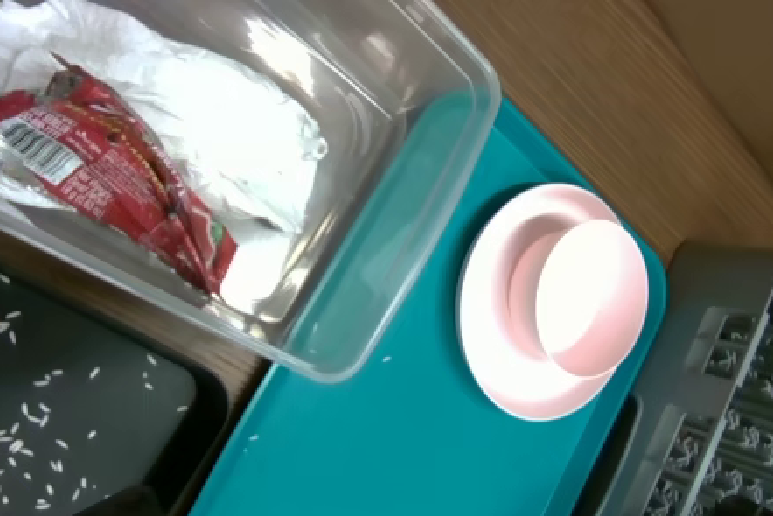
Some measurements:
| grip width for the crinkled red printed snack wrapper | 1.9 inches |
